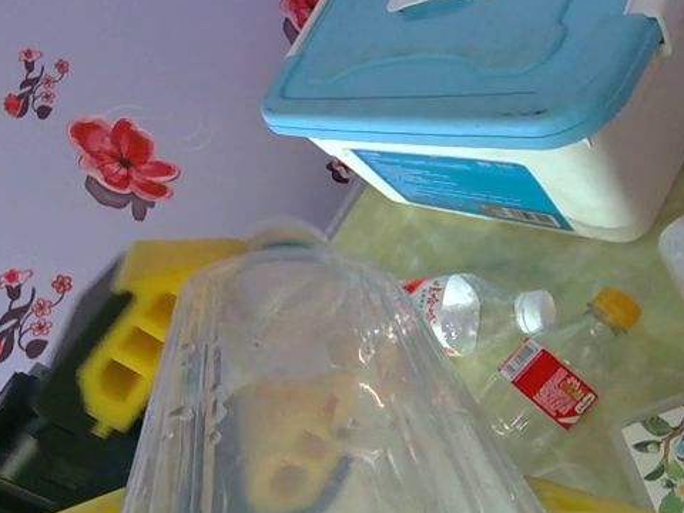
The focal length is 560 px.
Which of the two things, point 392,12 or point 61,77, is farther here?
point 61,77

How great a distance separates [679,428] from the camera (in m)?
0.297

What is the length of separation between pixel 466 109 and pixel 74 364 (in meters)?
0.275

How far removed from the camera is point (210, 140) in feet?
2.035

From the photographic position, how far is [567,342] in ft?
1.232

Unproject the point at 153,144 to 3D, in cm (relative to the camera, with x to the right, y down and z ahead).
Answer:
(-19.9, -11.7, 58.5)

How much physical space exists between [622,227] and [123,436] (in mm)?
376

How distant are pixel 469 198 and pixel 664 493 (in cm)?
26.9

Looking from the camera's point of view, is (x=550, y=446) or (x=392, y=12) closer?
(x=550, y=446)

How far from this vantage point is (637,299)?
1.323ft

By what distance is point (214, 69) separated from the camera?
60.1 cm

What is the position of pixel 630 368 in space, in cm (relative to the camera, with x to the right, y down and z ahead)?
(19.1, 7.4, 36.6)

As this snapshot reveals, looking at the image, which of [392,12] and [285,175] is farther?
[285,175]

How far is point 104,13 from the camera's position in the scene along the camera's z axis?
0.526 metres

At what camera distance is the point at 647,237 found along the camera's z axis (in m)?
0.422

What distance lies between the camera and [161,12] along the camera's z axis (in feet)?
1.823

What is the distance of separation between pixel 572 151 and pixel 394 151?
165mm
